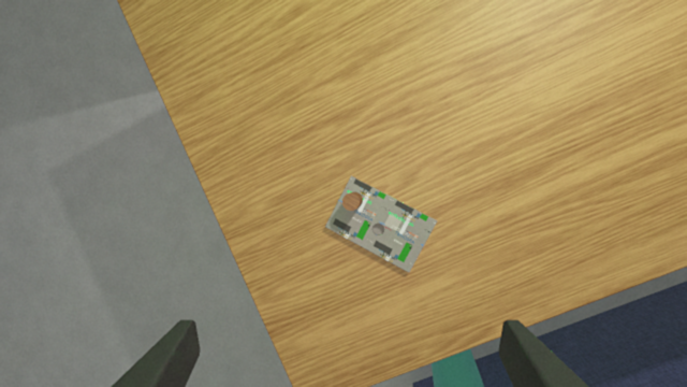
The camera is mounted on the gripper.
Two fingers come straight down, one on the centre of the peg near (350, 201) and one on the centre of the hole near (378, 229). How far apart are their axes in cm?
Around 4.1cm.

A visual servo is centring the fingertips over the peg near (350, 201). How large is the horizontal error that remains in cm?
Around 4.6cm.

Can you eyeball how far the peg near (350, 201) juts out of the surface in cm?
Around 2.9cm.

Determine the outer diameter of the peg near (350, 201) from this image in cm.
Around 1.9cm.

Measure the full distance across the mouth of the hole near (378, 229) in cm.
Around 1.4cm.

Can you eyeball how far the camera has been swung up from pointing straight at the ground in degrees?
Around 10°.

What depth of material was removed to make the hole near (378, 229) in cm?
Around 0.7cm.

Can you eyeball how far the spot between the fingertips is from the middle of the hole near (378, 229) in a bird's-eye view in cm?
Around 2.2cm.

